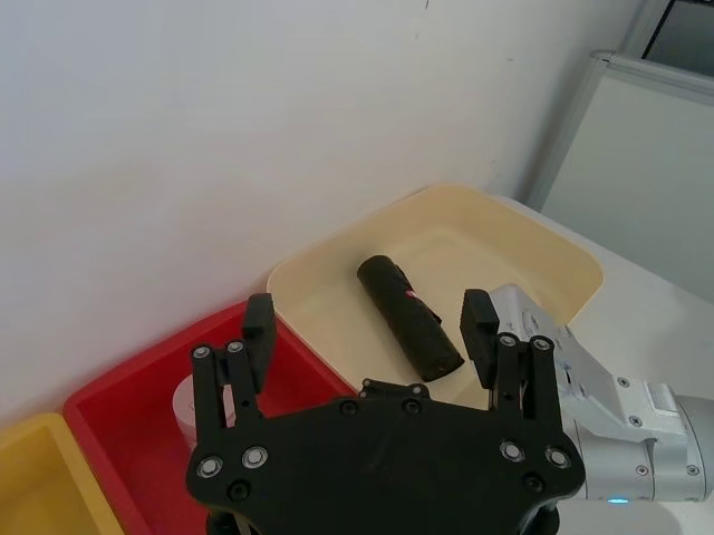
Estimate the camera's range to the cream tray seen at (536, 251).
It's about 56.8 cm away.

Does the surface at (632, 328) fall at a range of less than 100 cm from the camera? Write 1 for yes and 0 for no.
1

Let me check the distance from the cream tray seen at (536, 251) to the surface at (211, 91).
roughly 43.7 cm

